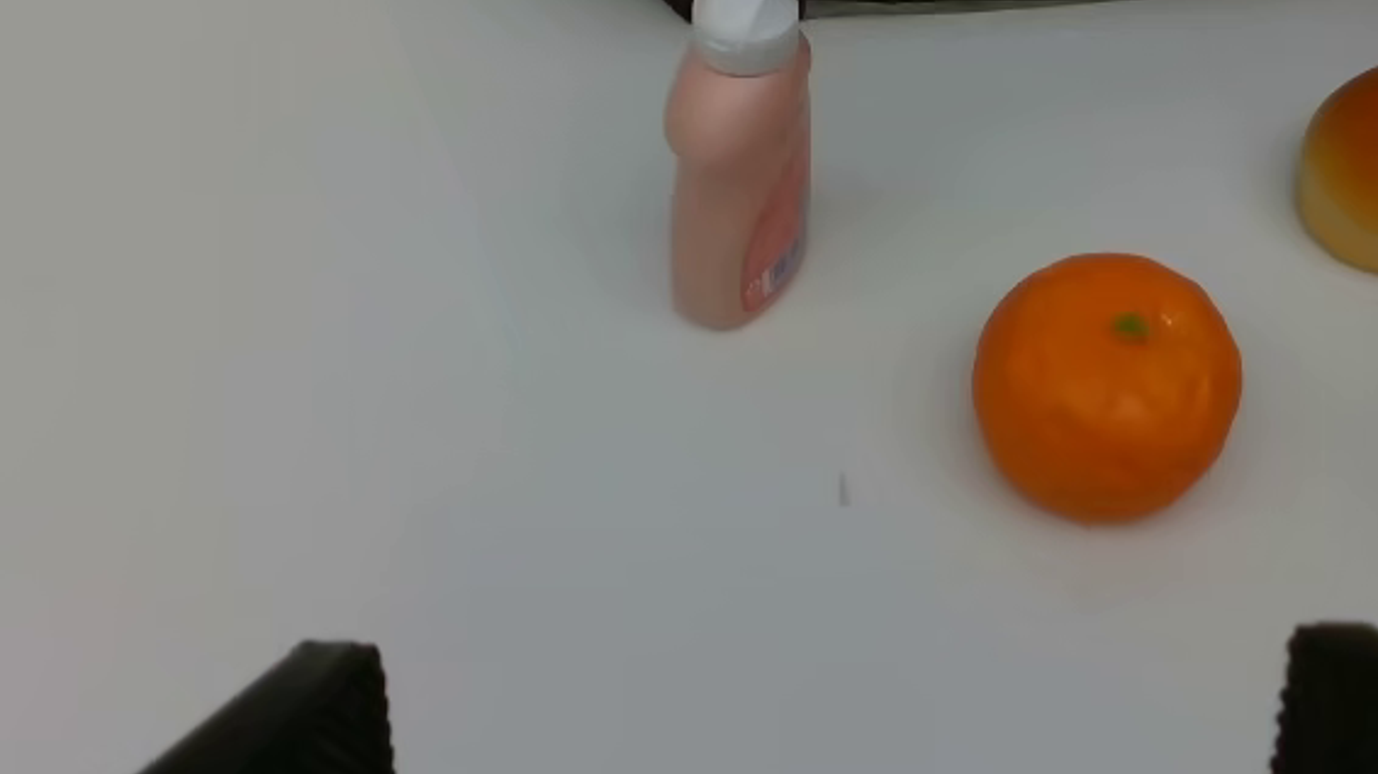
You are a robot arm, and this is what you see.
**Question:** If you edit the photo so the orange seen at (1106, 366) and the pink bottle seen at (738, 110) trade places, would the orange seen at (1106, 366) then be on the left or right of the pink bottle seen at (738, 110)?
**Answer:** Left.

**Question:** If you packed items into a bag while scanning the picture left to right, would the pink bottle seen at (738, 110) go in after the orange seen at (1106, 366)?
**Answer:** No.

